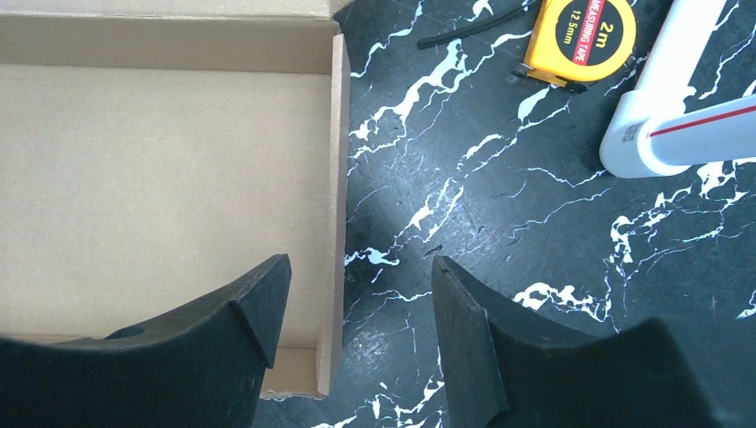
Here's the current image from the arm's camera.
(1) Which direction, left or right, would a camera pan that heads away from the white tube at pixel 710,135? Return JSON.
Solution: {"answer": "left"}
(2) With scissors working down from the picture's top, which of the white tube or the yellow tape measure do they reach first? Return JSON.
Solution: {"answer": "the yellow tape measure"}
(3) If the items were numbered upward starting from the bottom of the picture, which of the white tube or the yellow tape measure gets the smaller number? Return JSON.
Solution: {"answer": "the white tube"}
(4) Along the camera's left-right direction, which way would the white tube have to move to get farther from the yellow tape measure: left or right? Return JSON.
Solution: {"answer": "right"}
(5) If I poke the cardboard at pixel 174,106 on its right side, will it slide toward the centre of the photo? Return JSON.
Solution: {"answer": "no"}
